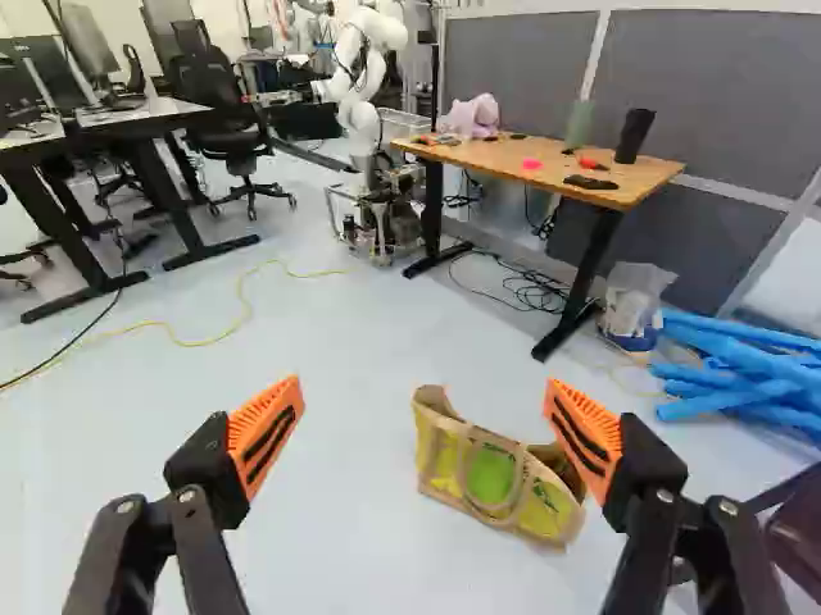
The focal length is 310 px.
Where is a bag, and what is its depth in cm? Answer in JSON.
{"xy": [449, 467], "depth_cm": 86.3}
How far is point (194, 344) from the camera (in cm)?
140.0
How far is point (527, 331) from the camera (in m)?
1.454
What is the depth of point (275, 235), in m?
2.257
